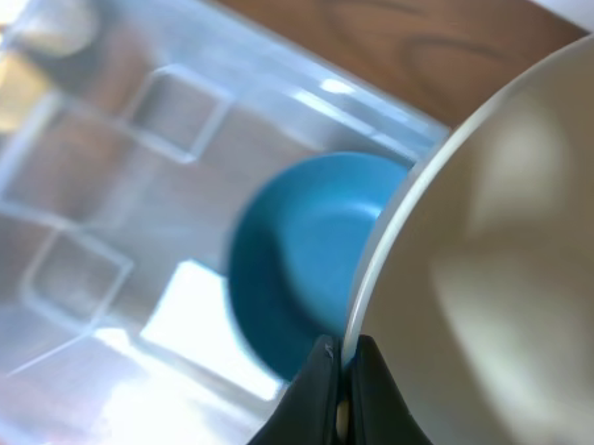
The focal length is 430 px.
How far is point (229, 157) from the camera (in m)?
0.385
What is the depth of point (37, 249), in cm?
37.5
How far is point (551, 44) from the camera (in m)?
0.402
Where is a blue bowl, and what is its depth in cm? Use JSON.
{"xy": [307, 223], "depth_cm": 36.2}
